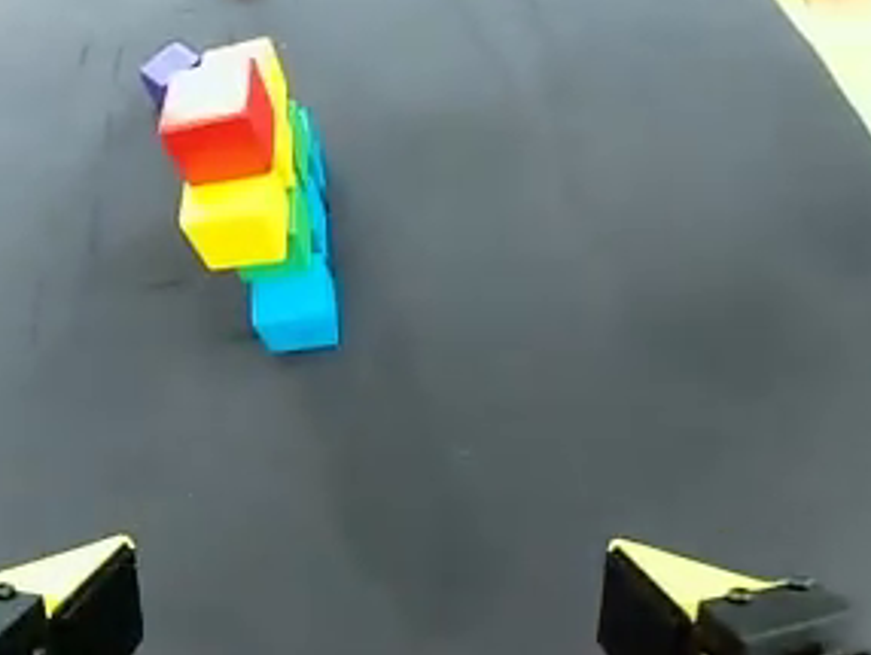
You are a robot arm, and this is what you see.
Of the small matte blue cube at (293, 309) and the purple cube at (150, 71), the one farther from the camera is the purple cube.
